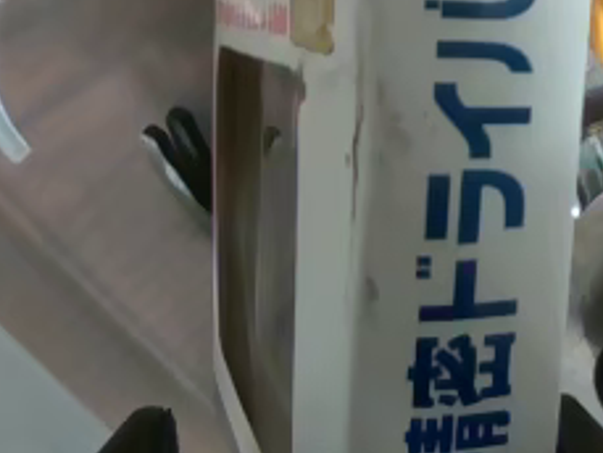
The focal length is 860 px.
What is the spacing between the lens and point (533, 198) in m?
0.070

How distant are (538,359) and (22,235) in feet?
0.444

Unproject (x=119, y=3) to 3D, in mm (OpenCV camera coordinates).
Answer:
(-34, -42, 161)

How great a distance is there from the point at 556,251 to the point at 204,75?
4.07 inches

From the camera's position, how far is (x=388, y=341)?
7.2cm

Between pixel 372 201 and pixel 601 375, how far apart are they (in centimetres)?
10.0

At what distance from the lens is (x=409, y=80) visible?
0.066 metres

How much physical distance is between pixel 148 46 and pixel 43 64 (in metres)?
0.022

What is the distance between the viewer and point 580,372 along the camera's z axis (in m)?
0.166

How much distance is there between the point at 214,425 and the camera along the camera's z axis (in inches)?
7.56

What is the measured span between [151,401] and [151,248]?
3.6 centimetres

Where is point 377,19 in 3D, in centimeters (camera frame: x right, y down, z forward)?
(0.6, -1.6, 6.5)

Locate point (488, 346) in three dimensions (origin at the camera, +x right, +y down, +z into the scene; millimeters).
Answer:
(16, 10, 73)

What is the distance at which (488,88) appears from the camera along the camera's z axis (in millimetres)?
67

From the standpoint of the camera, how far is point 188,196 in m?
0.172

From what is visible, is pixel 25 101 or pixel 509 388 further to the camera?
pixel 25 101

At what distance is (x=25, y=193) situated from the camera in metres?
0.181

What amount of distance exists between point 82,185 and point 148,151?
0.054 feet

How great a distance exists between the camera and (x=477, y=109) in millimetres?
68
